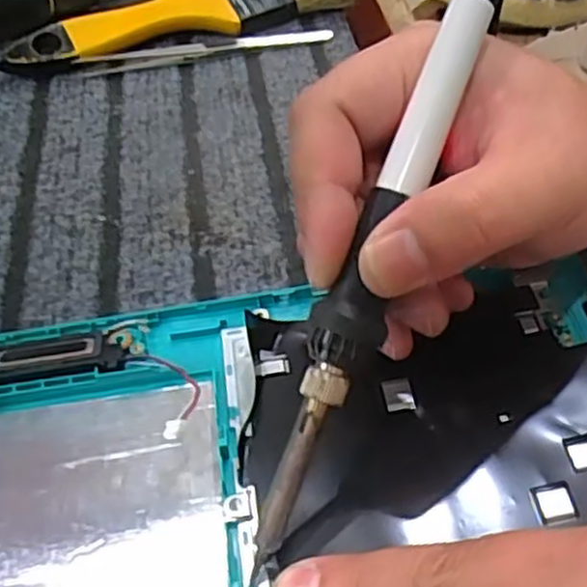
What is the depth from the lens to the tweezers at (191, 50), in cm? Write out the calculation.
Opposite edges: (88, 68), (333, 33)
Real span parallel to the image plane ≈ 13.1 cm
Apparent span = √((333 − 88)² + (68 − 33)²) = 247 px
Focal length ≈ 750 px
Distance from the camera = focal length × real span / apparent span = 750 × 13.1 / 247 = 39.8 cm
